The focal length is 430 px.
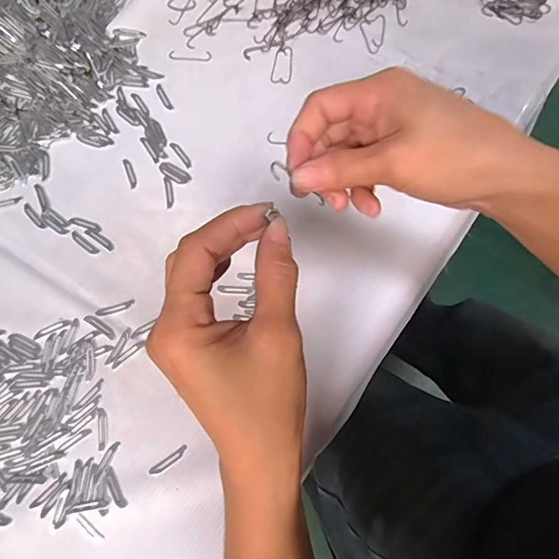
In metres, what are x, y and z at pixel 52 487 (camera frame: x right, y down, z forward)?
(-0.188, 0.172, 0.353)

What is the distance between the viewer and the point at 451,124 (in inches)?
7.71

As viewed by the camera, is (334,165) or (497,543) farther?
(497,543)

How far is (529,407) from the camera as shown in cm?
42.8

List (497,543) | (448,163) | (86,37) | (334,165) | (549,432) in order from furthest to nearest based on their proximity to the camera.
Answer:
(86,37), (549,432), (497,543), (334,165), (448,163)

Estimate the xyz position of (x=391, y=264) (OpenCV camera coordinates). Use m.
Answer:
(0.102, -0.014, 0.388)

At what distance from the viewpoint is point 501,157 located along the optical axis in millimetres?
195

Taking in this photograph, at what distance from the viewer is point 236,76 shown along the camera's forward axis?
1.418 ft

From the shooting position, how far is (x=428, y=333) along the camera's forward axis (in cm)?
80.6

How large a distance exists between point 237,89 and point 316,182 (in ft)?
0.824

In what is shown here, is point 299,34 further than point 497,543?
Yes

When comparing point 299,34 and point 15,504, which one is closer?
point 15,504

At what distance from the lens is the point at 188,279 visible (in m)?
0.181

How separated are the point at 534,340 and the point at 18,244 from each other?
1.905ft

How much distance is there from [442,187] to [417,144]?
2.4 centimetres

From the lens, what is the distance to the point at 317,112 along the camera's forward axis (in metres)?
0.223

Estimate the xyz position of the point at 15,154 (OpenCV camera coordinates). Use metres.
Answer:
(-0.254, -0.120, 0.412)

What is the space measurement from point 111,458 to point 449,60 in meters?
0.487

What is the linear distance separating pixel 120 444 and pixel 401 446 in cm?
26.4

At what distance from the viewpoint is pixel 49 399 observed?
1.212 feet

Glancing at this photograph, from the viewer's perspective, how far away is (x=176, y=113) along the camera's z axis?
1.394 feet

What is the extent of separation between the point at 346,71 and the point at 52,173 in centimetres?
30.7

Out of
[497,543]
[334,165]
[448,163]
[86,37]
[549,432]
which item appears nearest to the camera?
[448,163]
